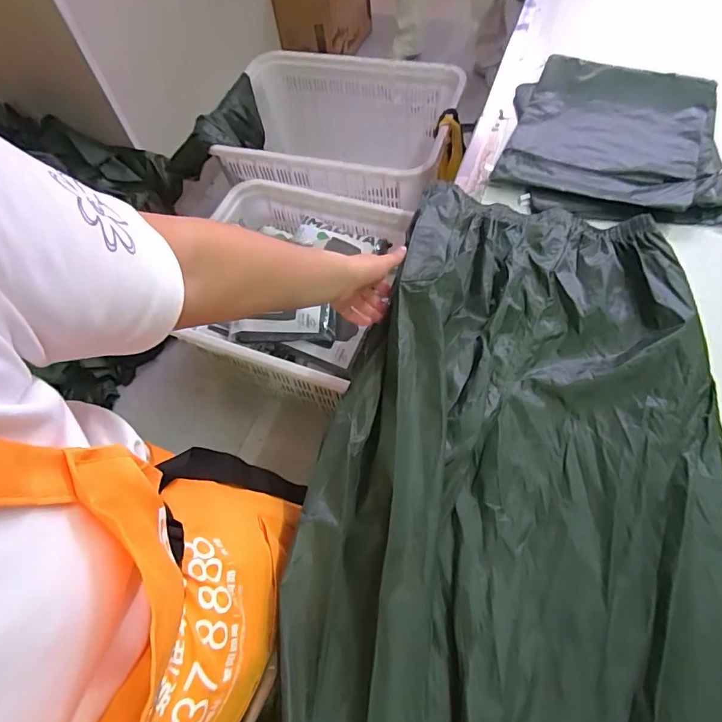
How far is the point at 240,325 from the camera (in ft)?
3.806

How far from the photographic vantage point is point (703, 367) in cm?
49.9

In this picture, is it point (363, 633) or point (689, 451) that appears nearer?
point (363, 633)

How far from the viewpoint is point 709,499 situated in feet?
1.437

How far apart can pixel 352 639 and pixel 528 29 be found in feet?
3.633

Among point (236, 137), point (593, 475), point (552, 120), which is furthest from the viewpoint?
point (236, 137)

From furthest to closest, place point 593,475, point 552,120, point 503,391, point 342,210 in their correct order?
point 342,210 > point 552,120 > point 503,391 > point 593,475

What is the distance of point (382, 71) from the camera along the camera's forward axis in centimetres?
166.1

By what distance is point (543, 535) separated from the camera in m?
0.437

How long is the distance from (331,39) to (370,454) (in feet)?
8.018

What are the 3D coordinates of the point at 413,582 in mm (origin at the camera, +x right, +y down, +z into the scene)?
(47, 200, 390)

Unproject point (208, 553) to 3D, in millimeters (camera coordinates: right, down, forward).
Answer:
(-120, 152, 342)

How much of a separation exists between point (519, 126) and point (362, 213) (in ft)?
2.058

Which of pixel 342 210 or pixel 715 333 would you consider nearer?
pixel 715 333

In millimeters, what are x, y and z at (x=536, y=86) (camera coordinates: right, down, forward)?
(297, -459, 814)

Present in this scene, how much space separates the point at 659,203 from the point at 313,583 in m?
0.667

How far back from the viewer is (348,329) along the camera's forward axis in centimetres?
113.8

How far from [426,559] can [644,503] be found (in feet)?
0.748

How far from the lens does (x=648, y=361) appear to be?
495 mm

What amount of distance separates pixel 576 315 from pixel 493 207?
218 millimetres

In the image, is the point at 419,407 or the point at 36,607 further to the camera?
the point at 419,407

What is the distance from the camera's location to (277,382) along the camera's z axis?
1.285 metres

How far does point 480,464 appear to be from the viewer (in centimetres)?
47.7
